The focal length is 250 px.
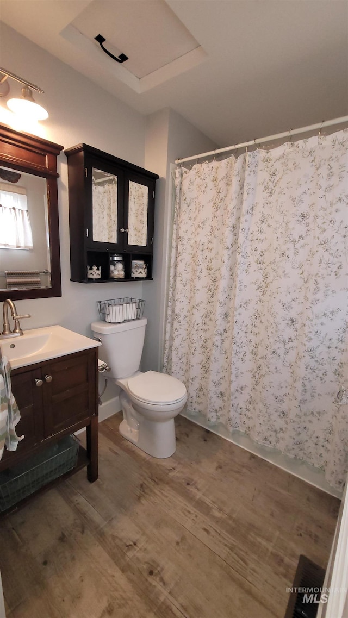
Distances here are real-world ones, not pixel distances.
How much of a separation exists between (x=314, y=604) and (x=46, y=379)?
1.41 m

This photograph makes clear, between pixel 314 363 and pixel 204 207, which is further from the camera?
pixel 204 207

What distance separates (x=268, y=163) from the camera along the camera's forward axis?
1460mm

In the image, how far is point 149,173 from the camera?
1826 millimetres

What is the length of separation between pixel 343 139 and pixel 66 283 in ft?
5.65

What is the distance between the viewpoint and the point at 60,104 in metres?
1.47

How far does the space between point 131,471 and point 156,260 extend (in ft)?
4.92

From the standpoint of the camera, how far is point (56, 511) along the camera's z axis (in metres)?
1.32

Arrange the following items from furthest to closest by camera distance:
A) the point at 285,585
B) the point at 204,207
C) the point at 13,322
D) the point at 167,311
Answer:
the point at 167,311 > the point at 204,207 > the point at 13,322 > the point at 285,585

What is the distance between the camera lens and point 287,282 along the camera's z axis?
1476 millimetres

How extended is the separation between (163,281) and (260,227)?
2.75 feet

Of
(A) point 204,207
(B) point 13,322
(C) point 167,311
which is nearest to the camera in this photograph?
(B) point 13,322

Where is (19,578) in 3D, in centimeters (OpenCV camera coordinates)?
(-64, 111, 104)

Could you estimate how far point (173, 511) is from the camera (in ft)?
4.41

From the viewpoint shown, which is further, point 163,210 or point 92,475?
point 163,210

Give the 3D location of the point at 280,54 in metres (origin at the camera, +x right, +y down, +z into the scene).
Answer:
(0.55, -1.32, 1.31)

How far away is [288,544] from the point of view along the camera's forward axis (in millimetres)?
1215

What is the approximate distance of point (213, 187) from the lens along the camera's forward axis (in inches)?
67.4

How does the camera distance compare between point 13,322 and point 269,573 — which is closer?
point 269,573

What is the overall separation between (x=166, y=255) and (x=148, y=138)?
90 centimetres

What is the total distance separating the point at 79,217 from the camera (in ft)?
5.04

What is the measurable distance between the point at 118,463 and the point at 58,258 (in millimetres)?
1362

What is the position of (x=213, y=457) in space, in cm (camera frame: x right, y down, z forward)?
(27, 102, 173)
